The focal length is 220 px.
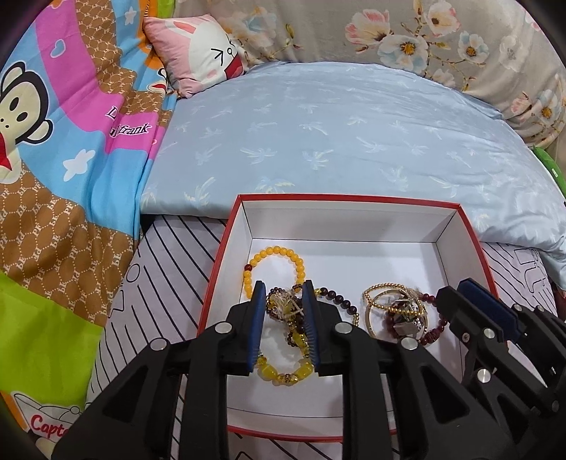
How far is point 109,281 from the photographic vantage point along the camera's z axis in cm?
21.4

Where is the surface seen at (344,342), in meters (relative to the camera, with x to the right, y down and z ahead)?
(0.022, 0.041, 0.069)

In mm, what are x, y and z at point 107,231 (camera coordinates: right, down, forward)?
(-242, 3, 227)

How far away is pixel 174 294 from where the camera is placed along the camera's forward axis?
0.655 ft

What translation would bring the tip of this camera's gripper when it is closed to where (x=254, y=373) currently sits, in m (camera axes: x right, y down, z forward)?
(-0.023, 0.084, 0.020)

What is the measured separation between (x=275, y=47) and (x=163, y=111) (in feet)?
1.883

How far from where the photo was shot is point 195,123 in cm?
37.6

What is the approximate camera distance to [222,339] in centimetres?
6.9

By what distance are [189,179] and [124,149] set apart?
16.2cm

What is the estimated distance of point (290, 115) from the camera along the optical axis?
0.362 m

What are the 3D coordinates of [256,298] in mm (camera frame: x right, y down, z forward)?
(-13, 33, 100)

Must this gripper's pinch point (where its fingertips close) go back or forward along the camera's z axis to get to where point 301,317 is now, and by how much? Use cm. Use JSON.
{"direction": "forward", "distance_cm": 3.3}

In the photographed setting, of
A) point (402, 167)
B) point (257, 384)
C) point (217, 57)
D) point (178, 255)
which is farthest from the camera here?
point (217, 57)

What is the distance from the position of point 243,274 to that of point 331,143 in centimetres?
21.9

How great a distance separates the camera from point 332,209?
195 millimetres

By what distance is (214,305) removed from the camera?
0.140m

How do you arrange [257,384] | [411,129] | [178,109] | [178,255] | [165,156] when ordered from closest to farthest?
[257,384]
[178,255]
[165,156]
[411,129]
[178,109]

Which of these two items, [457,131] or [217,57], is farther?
[217,57]

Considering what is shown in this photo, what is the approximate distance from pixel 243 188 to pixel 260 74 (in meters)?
0.619

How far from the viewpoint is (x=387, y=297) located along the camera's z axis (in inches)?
7.29

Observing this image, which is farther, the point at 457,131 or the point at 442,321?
the point at 457,131

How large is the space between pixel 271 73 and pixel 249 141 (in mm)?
503

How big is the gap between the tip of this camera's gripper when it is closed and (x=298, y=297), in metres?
0.054

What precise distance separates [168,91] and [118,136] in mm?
316

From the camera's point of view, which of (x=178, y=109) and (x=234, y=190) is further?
(x=178, y=109)

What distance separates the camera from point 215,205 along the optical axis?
233 millimetres

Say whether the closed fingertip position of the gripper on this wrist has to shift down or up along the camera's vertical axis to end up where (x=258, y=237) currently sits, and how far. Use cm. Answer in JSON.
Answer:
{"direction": "up", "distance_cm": 2.6}
